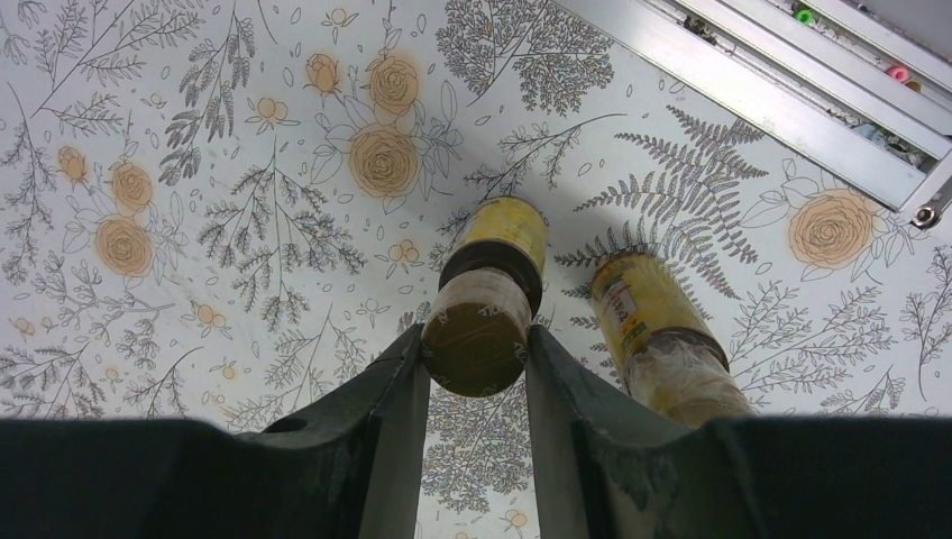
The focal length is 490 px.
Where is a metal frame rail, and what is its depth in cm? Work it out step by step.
Pixel: (775, 101)
Edge pixels: (727, 109), (751, 70)
Apparent size = sqrt((751 - 727)^2 + (109 - 70)^2) = 46 px
Real size: about 2.5 cm
Depth = focal length * real size / apparent size = 490 * 2.5 / 46 = 26.6 cm
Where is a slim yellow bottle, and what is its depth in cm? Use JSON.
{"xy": [502, 238], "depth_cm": 16.8}
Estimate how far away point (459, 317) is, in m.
0.125
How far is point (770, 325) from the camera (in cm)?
26.6
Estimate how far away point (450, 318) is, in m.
0.126
